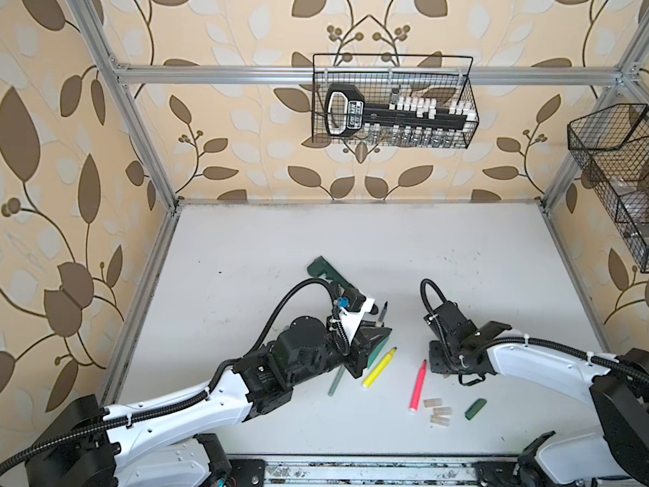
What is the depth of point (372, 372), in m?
0.886
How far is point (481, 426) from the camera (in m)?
0.833
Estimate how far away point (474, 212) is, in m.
1.233
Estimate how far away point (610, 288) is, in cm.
98.5
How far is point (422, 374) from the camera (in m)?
0.879
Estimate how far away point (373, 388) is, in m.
0.873
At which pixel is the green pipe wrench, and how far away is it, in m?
(319, 267), 1.053 m
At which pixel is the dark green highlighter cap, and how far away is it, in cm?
(474, 408), 83.4 cm
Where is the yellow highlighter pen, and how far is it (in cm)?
(381, 367), 89.2 cm
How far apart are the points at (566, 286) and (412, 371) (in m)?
0.492
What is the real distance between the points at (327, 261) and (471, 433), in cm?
52.5
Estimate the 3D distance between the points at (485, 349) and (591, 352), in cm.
15.7
